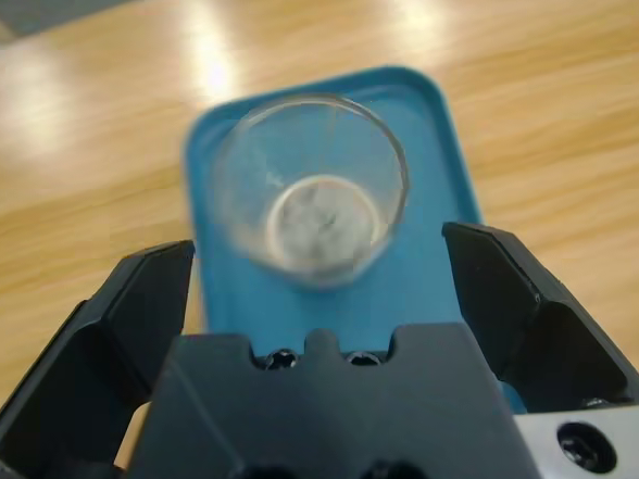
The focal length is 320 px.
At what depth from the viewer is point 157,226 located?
0.700 feet

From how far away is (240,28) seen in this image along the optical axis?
0.242 meters

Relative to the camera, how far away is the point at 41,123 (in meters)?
0.246

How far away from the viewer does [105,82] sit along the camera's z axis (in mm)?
245

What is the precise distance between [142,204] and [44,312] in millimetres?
95

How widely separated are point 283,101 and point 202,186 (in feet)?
0.254

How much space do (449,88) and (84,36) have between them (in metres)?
0.277

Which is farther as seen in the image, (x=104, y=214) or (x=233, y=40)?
(x=233, y=40)

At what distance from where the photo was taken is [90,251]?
216 mm

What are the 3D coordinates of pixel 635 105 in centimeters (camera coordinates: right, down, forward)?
(19.4, -8.2, 19.4)

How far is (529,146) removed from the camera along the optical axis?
198 millimetres

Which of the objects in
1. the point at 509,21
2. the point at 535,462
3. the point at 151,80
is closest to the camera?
the point at 535,462

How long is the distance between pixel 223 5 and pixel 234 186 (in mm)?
142

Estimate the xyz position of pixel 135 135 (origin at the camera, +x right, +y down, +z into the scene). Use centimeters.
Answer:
(-12.7, -7.2, 23.1)

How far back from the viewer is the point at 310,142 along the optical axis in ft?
0.713

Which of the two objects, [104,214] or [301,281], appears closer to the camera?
[301,281]

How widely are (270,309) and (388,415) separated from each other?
0.158m

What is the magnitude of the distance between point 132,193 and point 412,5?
0.230 metres

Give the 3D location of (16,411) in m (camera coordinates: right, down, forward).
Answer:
(-0.052, 0.029, 0.053)

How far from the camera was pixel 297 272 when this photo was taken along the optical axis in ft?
0.645

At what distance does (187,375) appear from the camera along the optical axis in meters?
0.051

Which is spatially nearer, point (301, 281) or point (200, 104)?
point (301, 281)

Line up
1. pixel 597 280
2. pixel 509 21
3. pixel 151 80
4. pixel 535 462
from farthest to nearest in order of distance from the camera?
pixel 151 80 > pixel 509 21 > pixel 597 280 > pixel 535 462
